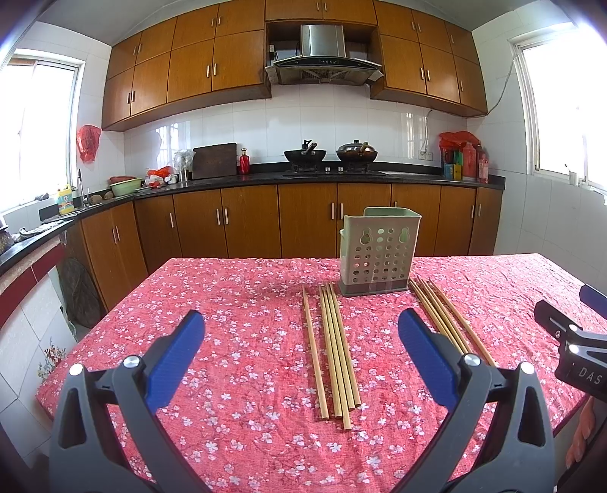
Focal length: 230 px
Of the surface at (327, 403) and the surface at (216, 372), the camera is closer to the surface at (327, 403).
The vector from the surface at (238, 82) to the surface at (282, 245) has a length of 128.1 centimetres.
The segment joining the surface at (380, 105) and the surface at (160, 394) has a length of 232.0 centimetres.
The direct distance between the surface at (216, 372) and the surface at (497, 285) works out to 56.5 centimetres.
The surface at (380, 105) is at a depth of 177.3 centimetres.
